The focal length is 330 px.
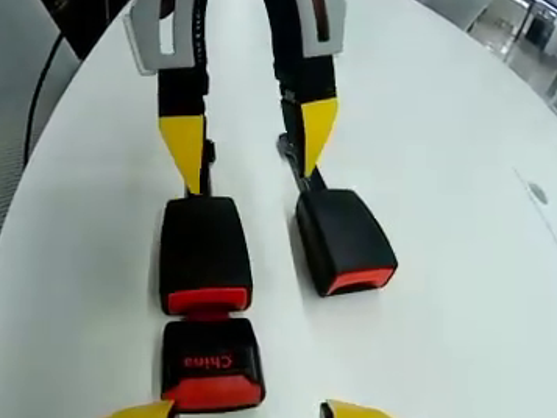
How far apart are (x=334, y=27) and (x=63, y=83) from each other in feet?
1.050

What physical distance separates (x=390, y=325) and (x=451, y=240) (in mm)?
116

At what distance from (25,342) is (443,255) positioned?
0.310 metres

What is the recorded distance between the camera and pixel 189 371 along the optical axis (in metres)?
0.128

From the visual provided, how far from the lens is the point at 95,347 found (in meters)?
0.150

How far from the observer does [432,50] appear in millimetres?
603

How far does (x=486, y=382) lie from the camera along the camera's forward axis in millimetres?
184

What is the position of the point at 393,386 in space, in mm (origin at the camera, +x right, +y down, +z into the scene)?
(74, 103, 172)

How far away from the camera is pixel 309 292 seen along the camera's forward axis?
0.203 m

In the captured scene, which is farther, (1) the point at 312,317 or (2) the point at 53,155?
(2) the point at 53,155

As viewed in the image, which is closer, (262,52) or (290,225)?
(290,225)

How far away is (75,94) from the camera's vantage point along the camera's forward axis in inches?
12.04

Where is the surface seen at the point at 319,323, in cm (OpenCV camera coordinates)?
(2.6, 6.8, 19.0)

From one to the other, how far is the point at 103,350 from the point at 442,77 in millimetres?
618

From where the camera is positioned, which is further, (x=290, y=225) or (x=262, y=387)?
(x=290, y=225)

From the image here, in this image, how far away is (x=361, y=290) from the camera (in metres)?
0.208

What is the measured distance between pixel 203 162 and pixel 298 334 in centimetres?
11.0

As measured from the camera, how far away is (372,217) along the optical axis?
215mm

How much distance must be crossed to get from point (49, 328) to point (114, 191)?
11.3 cm

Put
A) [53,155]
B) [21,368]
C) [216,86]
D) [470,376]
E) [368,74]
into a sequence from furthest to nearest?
[368,74] > [216,86] > [53,155] > [470,376] > [21,368]

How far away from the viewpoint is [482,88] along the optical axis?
0.568m

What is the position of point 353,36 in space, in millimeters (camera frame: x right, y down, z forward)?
(137, -305, 517)

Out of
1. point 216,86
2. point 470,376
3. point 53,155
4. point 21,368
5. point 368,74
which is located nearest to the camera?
point 21,368
